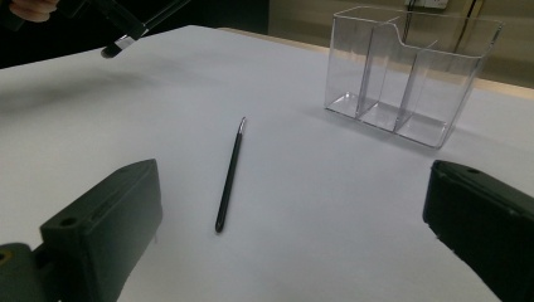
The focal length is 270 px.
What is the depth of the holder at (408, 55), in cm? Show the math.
True size ≈ 12.5 cm
Edges: (329, 68), (471, 85)
Size in pixels = √((471 − 329)² + (85 − 68)²) = 143 px
Depth = focal length × true size ÷ size in pixels = 270 × 12.5 ÷ 143 = 23.6 cm
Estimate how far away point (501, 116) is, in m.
0.296
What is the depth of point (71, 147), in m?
0.267
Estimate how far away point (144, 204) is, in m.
0.076
